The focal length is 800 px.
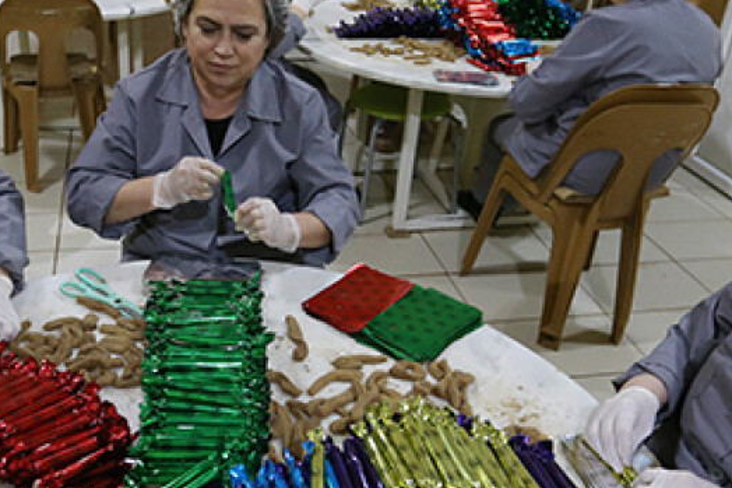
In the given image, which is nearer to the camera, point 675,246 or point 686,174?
point 675,246

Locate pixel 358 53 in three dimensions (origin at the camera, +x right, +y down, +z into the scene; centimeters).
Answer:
(-6, -90, 385)

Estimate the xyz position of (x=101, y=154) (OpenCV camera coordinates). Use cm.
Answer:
(-73, -24, 213)

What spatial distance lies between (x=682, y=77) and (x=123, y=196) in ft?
7.44

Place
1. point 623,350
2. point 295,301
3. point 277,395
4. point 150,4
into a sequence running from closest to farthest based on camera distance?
point 277,395 < point 295,301 < point 623,350 < point 150,4

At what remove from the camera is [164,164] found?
2169 mm

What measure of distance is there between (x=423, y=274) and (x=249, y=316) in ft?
8.06

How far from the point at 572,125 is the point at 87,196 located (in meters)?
2.04

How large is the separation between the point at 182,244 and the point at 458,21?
2.40 metres

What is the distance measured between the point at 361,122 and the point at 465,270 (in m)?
1.49

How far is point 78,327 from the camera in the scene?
1.66m

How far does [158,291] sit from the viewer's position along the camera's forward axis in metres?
1.59

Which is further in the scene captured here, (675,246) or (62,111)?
(62,111)

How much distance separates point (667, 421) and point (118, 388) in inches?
44.6

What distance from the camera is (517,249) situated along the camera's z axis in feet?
14.1

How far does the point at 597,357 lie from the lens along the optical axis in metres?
3.49

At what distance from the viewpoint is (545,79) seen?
10.8 ft

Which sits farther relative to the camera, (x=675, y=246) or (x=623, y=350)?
(x=675, y=246)

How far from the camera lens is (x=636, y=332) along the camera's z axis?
3.71m

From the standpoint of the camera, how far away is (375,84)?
447 centimetres

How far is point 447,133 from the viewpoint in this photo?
5444mm

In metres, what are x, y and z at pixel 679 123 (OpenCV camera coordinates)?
(1.15, -0.44, 3.16)

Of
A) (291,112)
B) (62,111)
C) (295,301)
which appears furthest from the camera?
(62,111)
